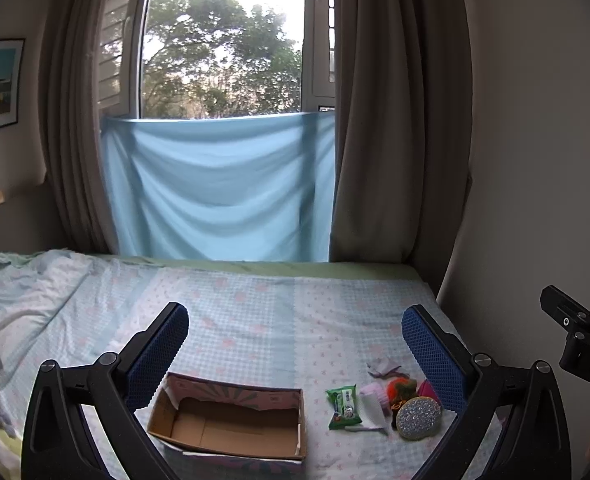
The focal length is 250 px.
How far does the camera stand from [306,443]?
436 mm

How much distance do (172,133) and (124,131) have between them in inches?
12.17

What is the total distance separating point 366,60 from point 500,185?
2.149 feet

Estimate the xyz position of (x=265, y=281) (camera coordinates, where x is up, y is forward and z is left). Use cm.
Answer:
(-16.0, 97.1, 11.2)

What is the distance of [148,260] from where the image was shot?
107.2cm

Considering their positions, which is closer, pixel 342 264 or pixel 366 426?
pixel 366 426

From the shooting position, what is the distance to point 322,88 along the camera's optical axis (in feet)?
3.22

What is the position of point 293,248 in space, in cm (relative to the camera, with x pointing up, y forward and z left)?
(-4.4, 133.0, 0.7)

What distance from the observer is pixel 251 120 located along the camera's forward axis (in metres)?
1.05

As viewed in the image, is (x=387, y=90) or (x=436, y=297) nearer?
(x=387, y=90)

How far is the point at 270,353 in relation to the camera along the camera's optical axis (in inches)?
26.77

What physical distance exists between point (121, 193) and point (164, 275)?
63.2 centimetres

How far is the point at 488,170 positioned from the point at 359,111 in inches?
21.18

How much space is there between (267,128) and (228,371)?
0.97m

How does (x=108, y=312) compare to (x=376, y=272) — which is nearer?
(x=108, y=312)

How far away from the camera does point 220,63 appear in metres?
0.95

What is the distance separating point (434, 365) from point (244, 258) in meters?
1.31

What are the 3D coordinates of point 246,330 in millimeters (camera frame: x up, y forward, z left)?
(-284, 751, 153)

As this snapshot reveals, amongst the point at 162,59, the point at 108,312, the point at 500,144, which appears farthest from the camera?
the point at 162,59

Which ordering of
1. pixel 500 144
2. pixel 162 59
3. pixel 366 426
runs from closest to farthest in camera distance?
pixel 366 426 < pixel 500 144 < pixel 162 59

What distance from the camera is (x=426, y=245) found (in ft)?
3.36

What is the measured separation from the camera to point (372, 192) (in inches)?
37.52

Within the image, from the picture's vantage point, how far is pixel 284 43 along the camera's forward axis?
912 millimetres
